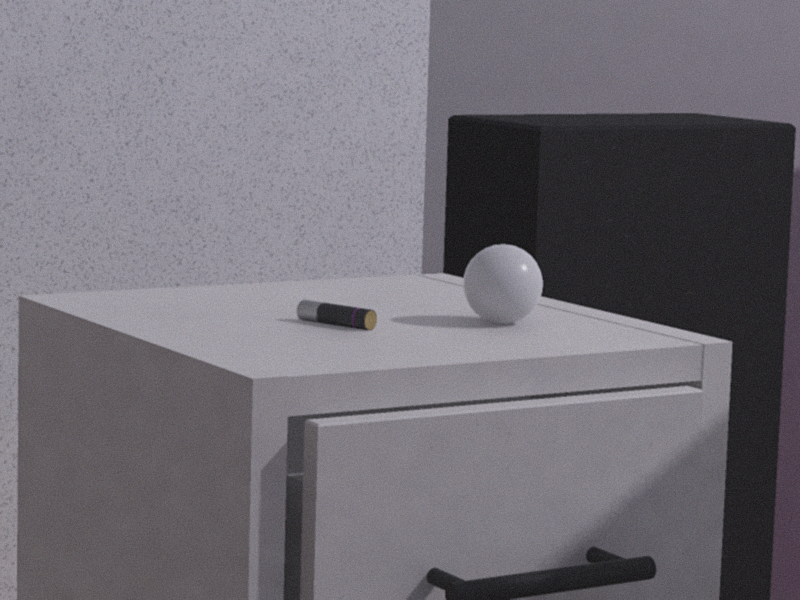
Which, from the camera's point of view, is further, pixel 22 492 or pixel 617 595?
pixel 22 492

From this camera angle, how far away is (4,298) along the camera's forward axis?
180.1 centimetres

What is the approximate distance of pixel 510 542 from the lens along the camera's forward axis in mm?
1041

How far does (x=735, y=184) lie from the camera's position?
2.35 metres

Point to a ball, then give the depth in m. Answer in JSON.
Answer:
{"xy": [502, 284], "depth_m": 1.126}

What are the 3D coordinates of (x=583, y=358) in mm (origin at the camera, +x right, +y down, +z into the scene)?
(86, 27, 1064)

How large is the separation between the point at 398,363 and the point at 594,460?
0.11m

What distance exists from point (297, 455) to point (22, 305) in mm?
189

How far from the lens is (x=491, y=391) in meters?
1.04

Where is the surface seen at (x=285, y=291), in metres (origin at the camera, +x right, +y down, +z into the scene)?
(-0.062, -0.005, 1.239)

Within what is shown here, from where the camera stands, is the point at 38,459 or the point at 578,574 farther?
the point at 38,459

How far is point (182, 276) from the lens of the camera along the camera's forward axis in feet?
6.17

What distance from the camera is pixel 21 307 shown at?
1.19 metres

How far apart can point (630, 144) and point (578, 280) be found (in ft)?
0.48

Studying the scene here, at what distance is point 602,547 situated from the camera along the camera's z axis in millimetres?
1070

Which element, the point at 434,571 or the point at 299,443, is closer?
the point at 434,571

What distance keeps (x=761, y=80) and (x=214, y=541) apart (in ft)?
7.46

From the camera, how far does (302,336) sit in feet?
3.58
